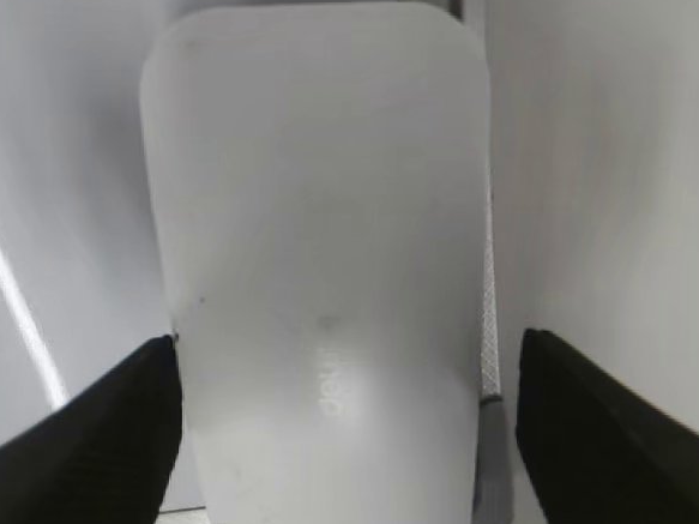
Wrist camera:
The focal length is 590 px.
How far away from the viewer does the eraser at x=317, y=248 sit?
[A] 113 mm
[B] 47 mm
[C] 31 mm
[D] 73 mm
[A]
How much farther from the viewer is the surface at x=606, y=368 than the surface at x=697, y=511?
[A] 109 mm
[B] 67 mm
[A]
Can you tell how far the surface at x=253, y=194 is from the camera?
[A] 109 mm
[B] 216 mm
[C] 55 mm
[A]
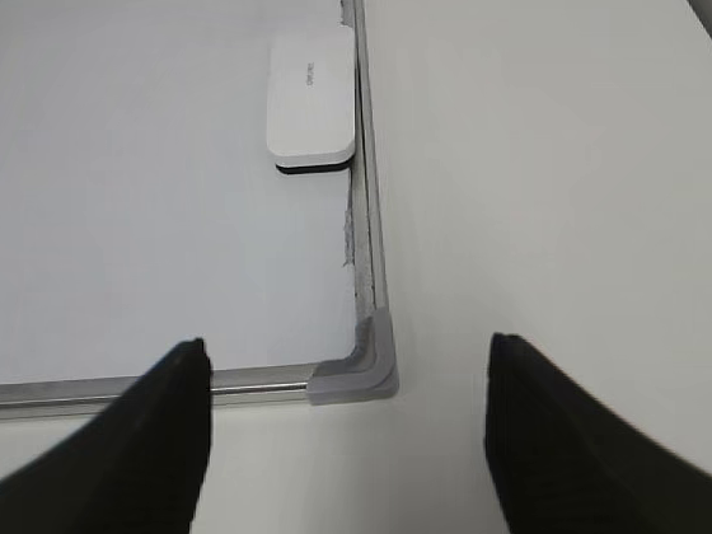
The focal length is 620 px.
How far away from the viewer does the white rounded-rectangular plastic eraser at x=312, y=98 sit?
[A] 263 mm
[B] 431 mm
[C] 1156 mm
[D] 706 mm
[B]
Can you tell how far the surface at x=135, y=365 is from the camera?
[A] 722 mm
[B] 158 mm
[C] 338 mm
[C]
